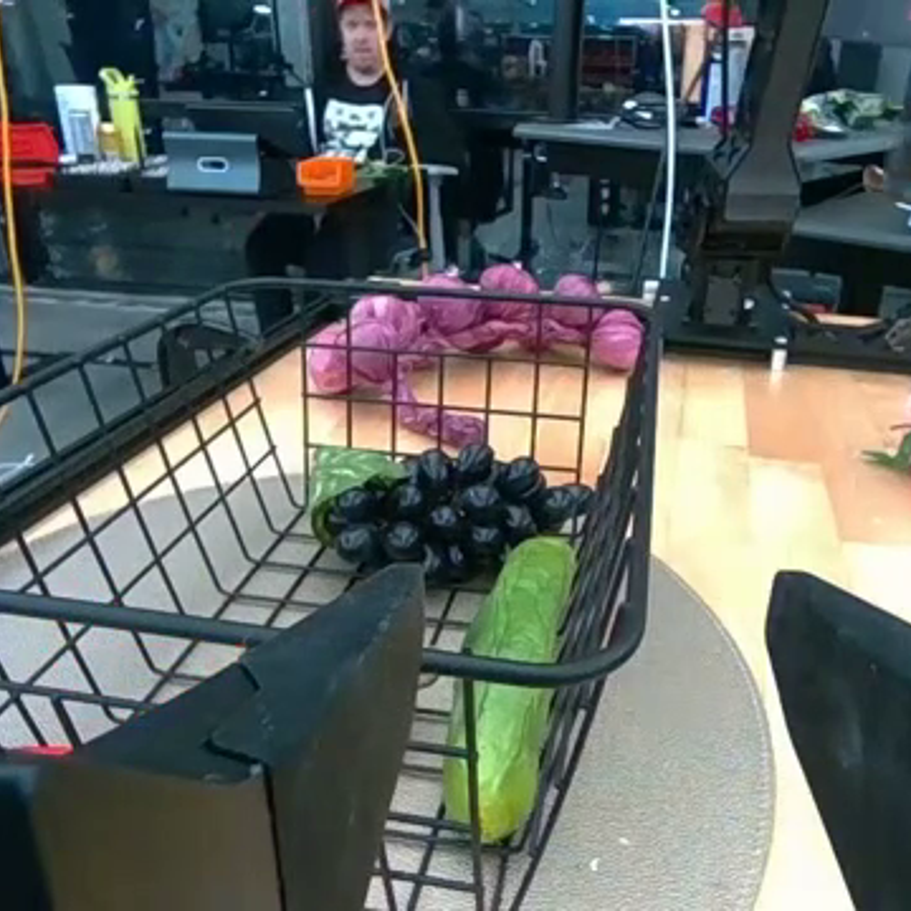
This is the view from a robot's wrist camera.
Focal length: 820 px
Question: Is the basket at pixel [72, 646] to the right or left of the gripper in the image?
A: left B: right
Answer: A

Question: Which way should the gripper move sideways to get away from the cucumber at pixel [522, 611], left or right?
A: left B: right
Answer: B

Question: So the gripper's too far from the basket at pixel [72, 646] — which way should it move in the image, up or down?
A: up B: down
Answer: B

Question: As seen in this image, should the gripper go up or down to move toward the cucumber at pixel [522, 611]?
A: down B: up
Answer: A

